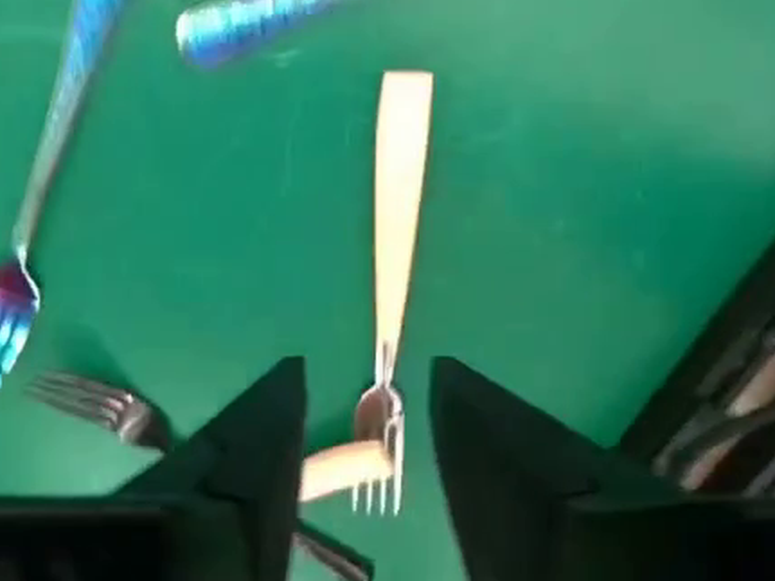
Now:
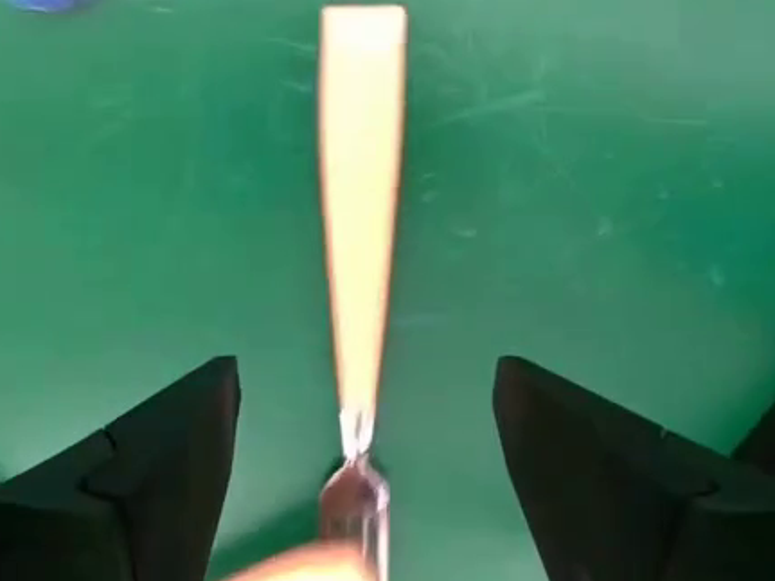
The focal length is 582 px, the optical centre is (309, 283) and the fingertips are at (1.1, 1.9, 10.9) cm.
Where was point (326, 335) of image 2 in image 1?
[369, 288]
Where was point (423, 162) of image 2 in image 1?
[439, 177]
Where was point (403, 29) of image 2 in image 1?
[431, 90]
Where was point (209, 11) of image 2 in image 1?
[310, 68]
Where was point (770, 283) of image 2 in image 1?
[673, 269]
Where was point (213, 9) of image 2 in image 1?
[313, 67]
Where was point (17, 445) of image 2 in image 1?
[145, 365]
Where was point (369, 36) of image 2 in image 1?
[410, 96]
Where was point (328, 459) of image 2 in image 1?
[363, 378]
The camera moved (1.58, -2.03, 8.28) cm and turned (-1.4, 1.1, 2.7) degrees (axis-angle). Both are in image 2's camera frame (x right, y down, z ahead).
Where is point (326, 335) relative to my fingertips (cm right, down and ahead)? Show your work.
Same point in image 1: (369, 288)
Lens distortion: small
Without the rotation = (369, 288) rotated by (1.4, -1.1, -2.7) degrees = (358, 271)
Parallax in y = 271 - 335 = -64 px
Pixels from centre = 271 - 283 = -12 px
Depth = (focal length · move down - pixels from centre · move ahead) / parallax = (582 · (-2.03) - (-12) · 8.28) / (-64) = (-1181.46 - (-99.36)) / (-64) = -1082.1 / (-64) = 16.9 cm
Right of the camera = (x - centre x) · depth / focal length = (326 - 309) · 16.9 / 582 = 0.5 cm
Down from the camera = (y - centre y) · depth / focal length = (335 - 283) · 16.9 / 582 = 1.5 cm
From the fingertips = (right, down, depth) - fingertips = (0.5, 1.5, 16.9) - (1.1, 1.9, 10.9) = (-0.6, -0.4, 6.0) cm
If I closed now, would that point be between the fingertips? no
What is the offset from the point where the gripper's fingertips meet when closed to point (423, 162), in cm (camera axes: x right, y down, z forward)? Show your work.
Same point in image 1: (439, 177)
Lens distortion: small
Without the rotation = (439, 177) rotated by (1.4, -1.1, -2.7) degrees = (422, 157)
Parallax in y = 157 - 162 = -5 px, too small to triangulate
Estimated depth ≈ 15.8 cm
Right of the camera = (x - centre x) · depth / focal length = (423 - 309) · 15.8 / 582 = 3.1 cm
Down from the camera = (y - centre y) · depth / focal length = (162 - 283) · 15.8 / 582 = -3.3 cm
From the fingertips = (right, down, depth) - fingertips = (3.1, -3.3, 15.8) - (1.1, 1.9, 10.9) = (2.0, -5.2, 4.9) cm
If I closed now, would that point be between the fingertips? no
